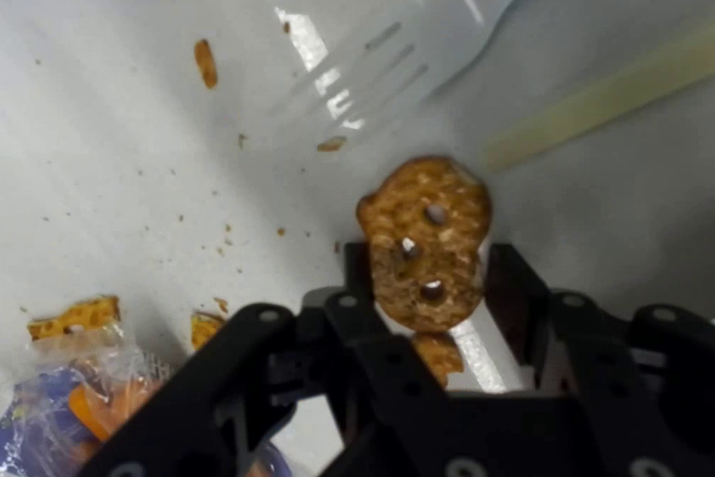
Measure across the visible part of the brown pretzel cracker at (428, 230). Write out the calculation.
Physical size ≈ 5.6 cm
Edge pixels: (412, 158), (450, 329)
Size in the image = √((450 - 412)² + (329 - 158)²) = 175 px
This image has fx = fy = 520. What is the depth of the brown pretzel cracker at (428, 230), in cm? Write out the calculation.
Distance from the camera = focal length × physical size / size in the image = 520 × 5.6 / 175 = 16.6 cm
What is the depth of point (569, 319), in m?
0.117
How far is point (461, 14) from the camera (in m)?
0.140
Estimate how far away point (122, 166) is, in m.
0.169
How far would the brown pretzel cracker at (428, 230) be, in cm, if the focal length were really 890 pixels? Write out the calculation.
Distance from the camera = focal length × physical size / size in the image = 890 × 5.6 / 175 = 28.5 cm
